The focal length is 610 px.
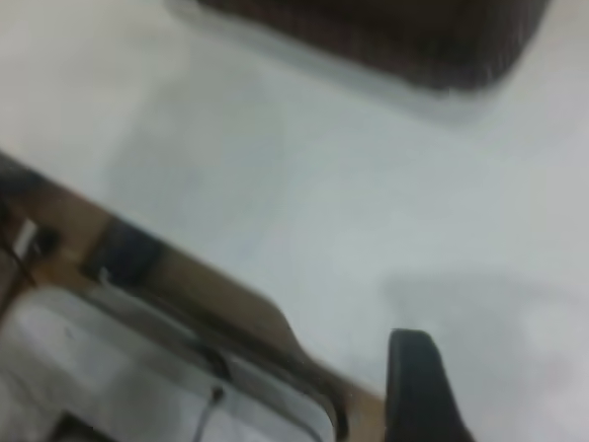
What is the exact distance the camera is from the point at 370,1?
53.5cm

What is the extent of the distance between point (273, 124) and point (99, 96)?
0.173 meters

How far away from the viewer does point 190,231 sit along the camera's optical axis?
1.842ft

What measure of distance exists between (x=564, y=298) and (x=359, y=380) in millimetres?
180

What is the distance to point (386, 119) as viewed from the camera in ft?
1.804

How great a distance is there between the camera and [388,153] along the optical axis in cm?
54.6

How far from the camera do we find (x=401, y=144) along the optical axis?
545 millimetres

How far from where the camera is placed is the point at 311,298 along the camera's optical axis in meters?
0.538

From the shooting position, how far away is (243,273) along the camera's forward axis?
550mm

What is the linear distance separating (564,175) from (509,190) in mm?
45

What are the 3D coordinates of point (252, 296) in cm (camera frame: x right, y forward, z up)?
(-3.8, 55.3, -6.8)

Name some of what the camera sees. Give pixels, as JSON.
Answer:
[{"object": "basket", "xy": [449, 33]}]

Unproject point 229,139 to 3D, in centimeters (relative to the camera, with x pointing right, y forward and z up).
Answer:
(-6.0, 56.8, 7.6)

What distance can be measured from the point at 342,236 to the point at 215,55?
0.210m

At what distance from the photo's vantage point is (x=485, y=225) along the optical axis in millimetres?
526
